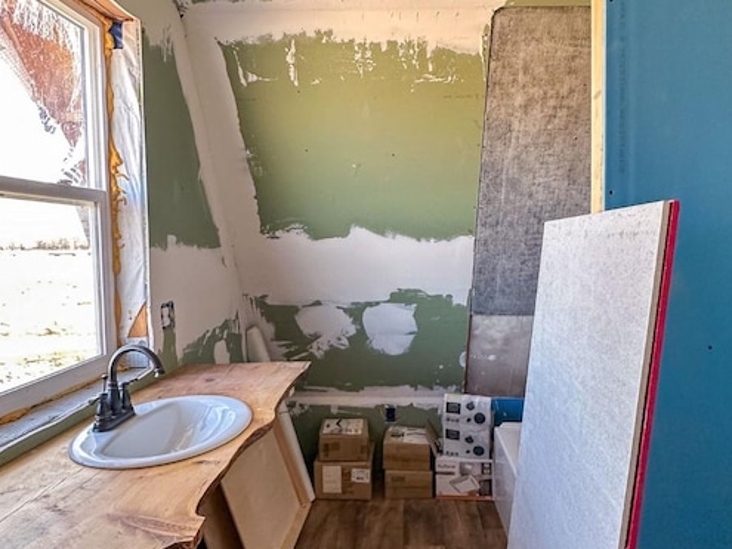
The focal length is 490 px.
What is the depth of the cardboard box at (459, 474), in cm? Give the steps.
Edge pixels: (434, 476), (491, 476)
Physical size ~ 32.4 cm
Size in pixels = 491 - 434 = 57 px
Depth = focal length * physical size / size in pixels = 490 * 32.4 / 57 = 278.5 cm
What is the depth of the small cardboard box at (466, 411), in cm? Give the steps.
Edge pixels: (441, 408), (491, 411)
Physical size ~ 28.5 cm
Size in pixels = sqrt((491 - 441)**2 + (411 - 408)**2) = 50 px
Depth = focal length * physical size / size in pixels = 490 * 28.5 / 50 = 279.3 cm
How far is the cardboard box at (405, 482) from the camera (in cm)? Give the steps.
Edge pixels: (383, 484), (433, 484)
Physical size ~ 28.3 cm
Size in pixels = 433 - 383 = 50 px
Depth = focal length * physical size / size in pixels = 490 * 28.3 / 50 = 277.3 cm
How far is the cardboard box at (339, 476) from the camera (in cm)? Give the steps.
Edge pixels: (313, 479), (372, 479)
Physical size ~ 33.7 cm
Size in pixels = 372 - 313 = 59 px
Depth = focal length * physical size / size in pixels = 490 * 33.7 / 59 = 279.9 cm
